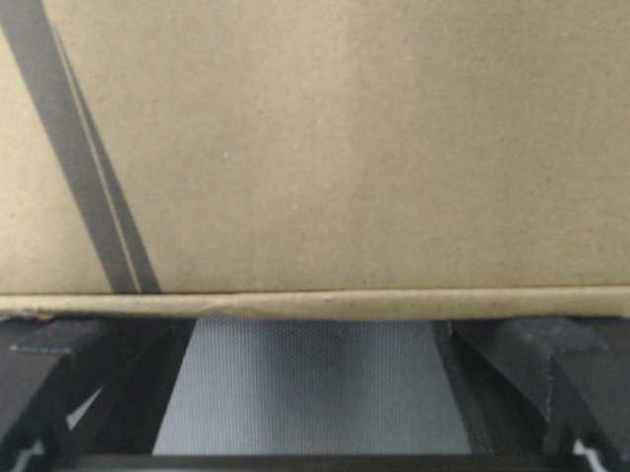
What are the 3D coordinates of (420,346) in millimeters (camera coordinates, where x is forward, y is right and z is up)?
(190, 33, -30)

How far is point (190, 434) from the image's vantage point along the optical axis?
19.3 centimetres

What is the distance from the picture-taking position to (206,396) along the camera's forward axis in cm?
19.2

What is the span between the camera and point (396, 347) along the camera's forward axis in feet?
0.624

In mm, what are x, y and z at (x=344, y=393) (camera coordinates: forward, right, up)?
(187, 10, -43)

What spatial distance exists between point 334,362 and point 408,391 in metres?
0.023

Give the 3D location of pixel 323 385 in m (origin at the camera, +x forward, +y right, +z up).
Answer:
(0.187, 0.004, -0.041)

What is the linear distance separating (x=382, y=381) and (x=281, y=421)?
3.3cm

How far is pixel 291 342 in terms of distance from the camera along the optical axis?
0.191 m

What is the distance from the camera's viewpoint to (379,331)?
0.623 ft

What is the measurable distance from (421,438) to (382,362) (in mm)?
25

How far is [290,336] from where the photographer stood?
0.625 ft

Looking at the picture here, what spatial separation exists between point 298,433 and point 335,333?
3.2cm

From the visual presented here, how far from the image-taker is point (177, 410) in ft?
0.631

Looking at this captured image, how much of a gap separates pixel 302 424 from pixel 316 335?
0.027 m

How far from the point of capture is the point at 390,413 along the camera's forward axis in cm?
18.8

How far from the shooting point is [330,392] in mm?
187
